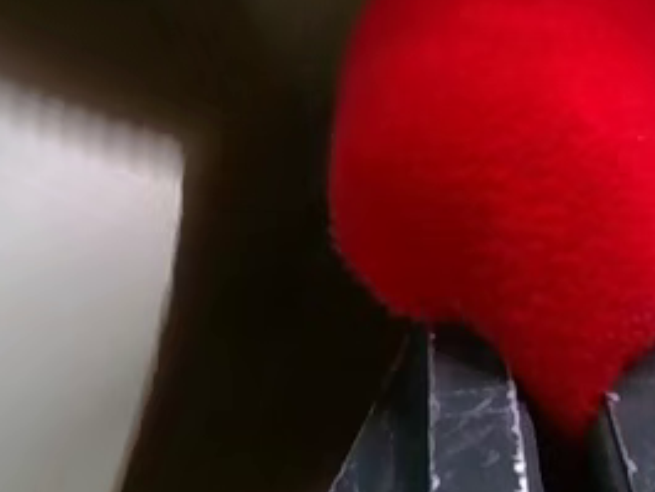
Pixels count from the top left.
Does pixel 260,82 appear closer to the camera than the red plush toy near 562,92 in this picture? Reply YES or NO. NO
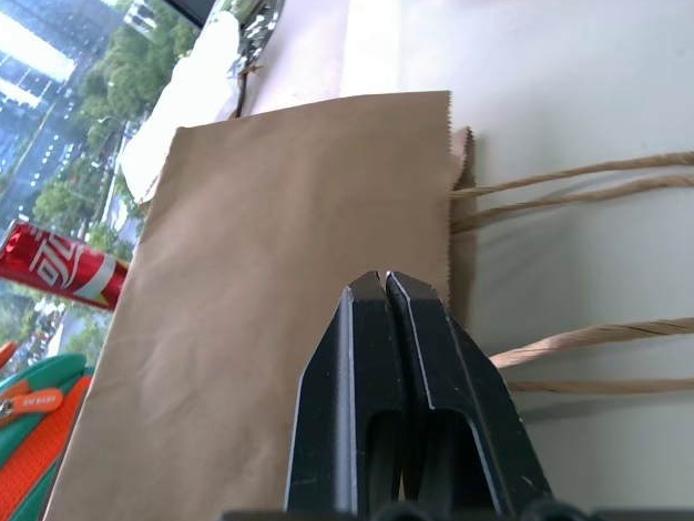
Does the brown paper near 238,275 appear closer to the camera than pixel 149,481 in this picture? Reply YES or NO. NO
